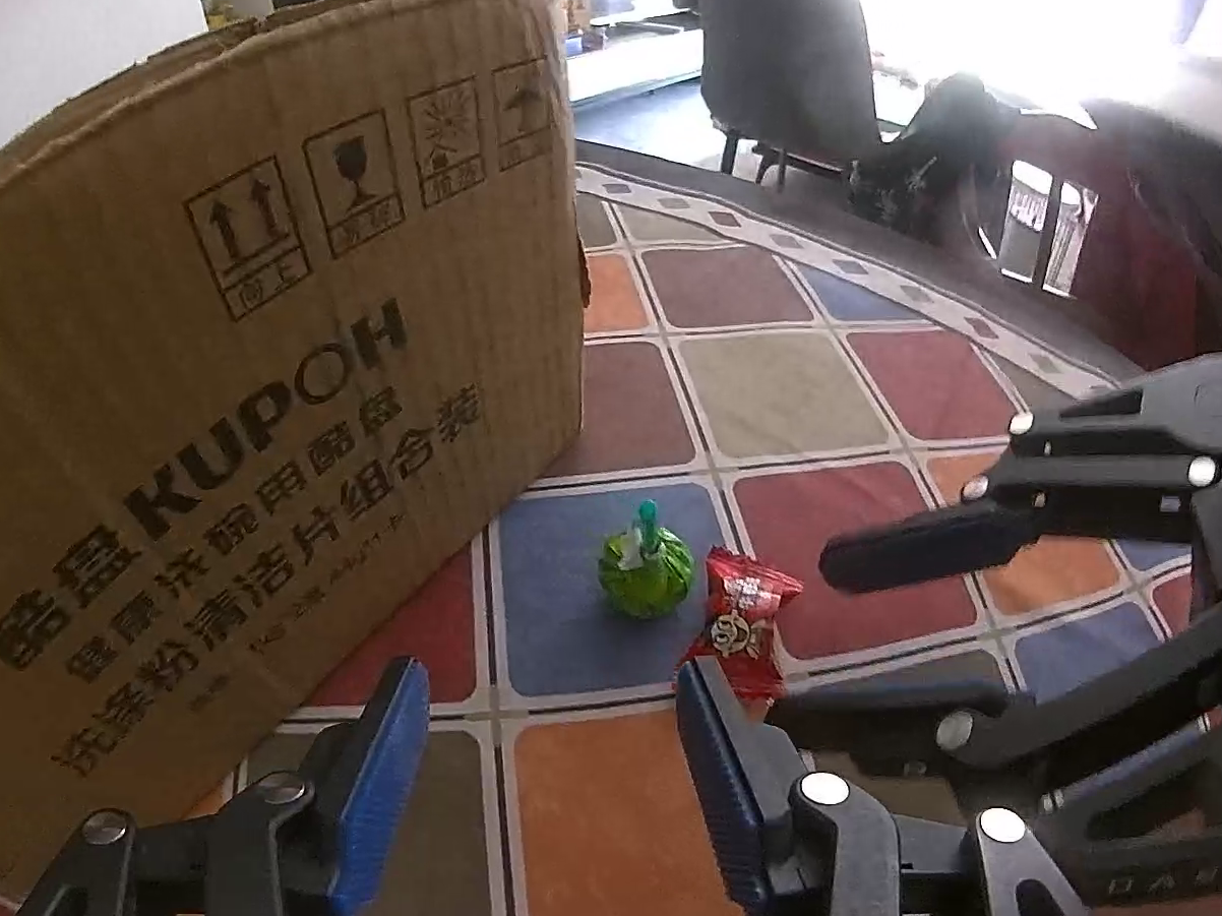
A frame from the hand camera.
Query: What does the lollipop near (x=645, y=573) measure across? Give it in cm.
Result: 2.6 cm wide.
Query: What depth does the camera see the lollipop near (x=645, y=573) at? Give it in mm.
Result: I'd say 157 mm.
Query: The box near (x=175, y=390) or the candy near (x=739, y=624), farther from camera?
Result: The candy is further away.
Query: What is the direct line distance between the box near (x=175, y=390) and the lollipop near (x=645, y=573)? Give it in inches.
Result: It comes to 4.6 in.
